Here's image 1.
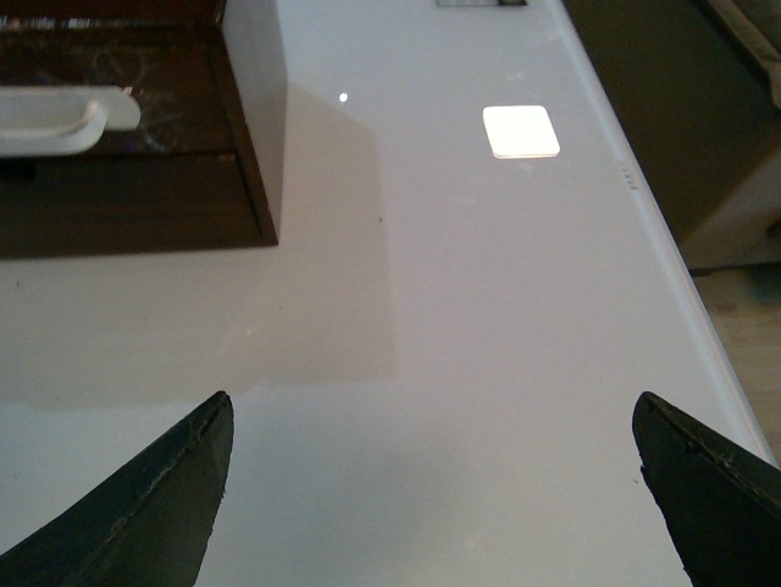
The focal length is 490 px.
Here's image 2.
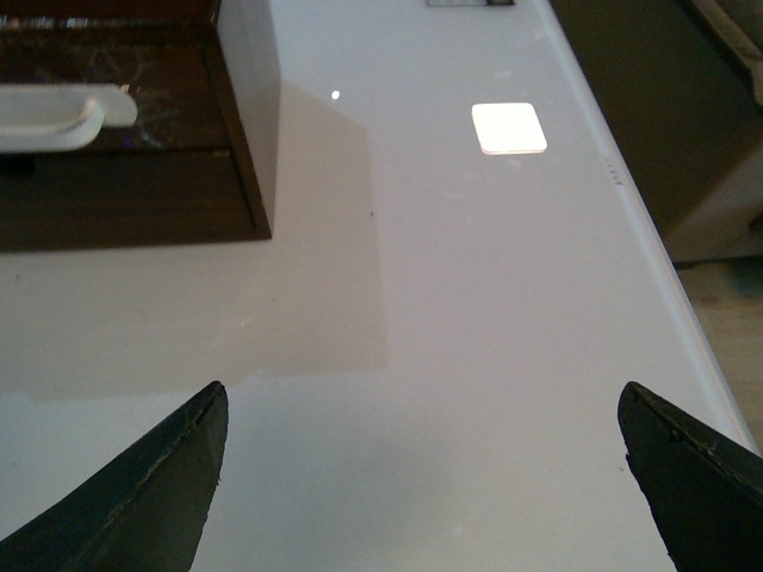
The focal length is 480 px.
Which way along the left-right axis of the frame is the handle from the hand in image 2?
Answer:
left
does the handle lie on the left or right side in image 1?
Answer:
left
